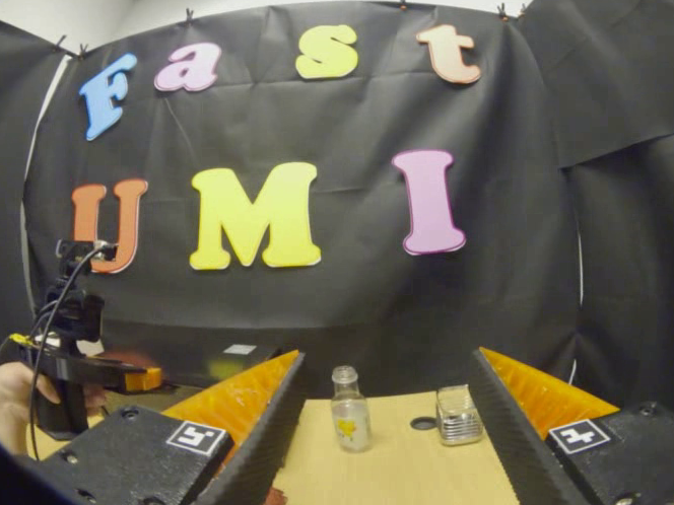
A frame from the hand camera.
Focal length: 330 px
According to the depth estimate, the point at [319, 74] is 84.4 cm from the camera.
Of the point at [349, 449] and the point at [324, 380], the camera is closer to the point at [349, 449].
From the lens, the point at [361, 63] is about 84.1 cm away.
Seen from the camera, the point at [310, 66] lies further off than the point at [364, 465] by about 42.1 cm.
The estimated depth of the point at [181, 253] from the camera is 82.5 cm.
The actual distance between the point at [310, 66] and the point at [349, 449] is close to 111.0 cm.
